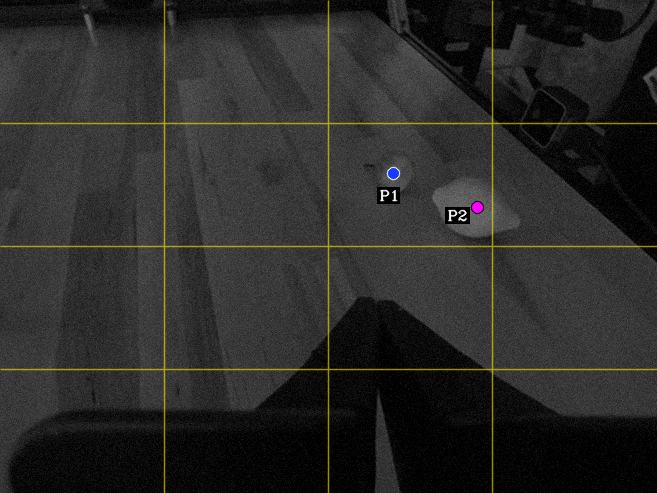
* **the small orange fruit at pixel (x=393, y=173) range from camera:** 357 millimetres
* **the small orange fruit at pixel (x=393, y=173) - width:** 31 millimetres
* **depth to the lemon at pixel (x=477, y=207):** 313 millimetres
